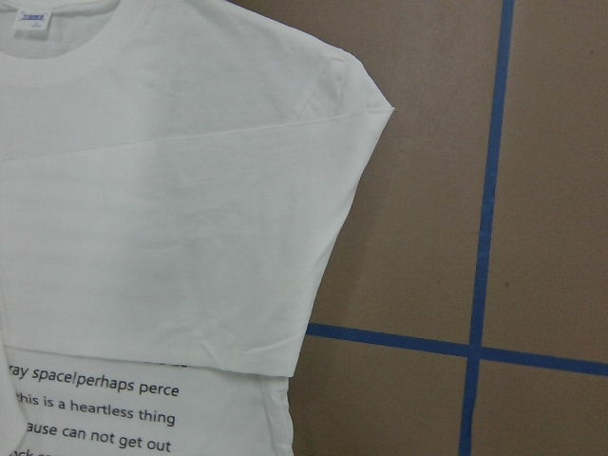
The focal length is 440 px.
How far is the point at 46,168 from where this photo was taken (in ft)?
1.217

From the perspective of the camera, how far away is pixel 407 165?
36.8cm

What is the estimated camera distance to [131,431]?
34.6 centimetres

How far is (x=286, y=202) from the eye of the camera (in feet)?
1.199

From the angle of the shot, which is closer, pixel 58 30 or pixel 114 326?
pixel 114 326

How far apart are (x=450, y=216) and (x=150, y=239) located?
24.8 centimetres

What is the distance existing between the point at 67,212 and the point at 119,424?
0.177 metres

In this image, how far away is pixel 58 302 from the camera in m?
0.356

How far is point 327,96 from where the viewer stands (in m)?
0.375

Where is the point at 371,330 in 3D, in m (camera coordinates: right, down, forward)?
(0.054, 0.083, 0.354)

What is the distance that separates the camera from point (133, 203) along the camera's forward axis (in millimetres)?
365

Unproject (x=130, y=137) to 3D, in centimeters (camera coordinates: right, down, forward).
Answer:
(-14.9, -7.6, 37.4)

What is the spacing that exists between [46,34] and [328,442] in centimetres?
42.1

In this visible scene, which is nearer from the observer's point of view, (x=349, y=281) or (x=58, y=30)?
(x=349, y=281)

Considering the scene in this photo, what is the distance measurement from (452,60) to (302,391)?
11.99 inches

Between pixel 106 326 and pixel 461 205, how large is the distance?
0.304m

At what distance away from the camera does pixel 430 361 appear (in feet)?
1.148

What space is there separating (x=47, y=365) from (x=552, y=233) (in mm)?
422

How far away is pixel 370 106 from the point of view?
374 mm

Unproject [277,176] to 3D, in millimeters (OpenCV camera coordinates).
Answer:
(-23, -42, 368)

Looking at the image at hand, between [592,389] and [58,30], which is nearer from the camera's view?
[592,389]
